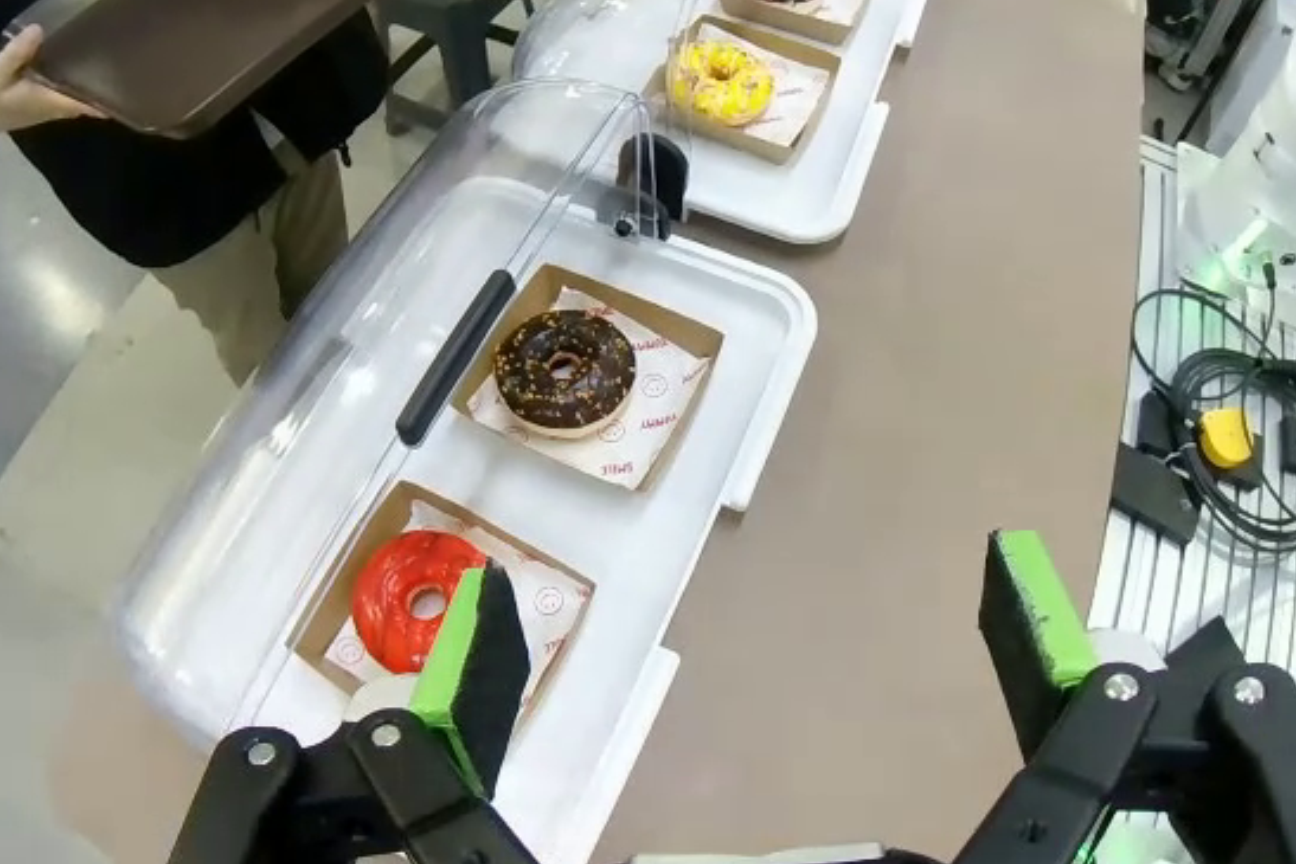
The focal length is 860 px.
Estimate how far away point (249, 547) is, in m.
0.337
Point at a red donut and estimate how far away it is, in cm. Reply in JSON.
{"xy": [420, 562], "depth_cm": 48.3}
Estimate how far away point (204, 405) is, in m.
1.523
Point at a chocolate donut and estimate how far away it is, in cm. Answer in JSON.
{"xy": [567, 368], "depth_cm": 56.8}
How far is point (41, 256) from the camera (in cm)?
170.9
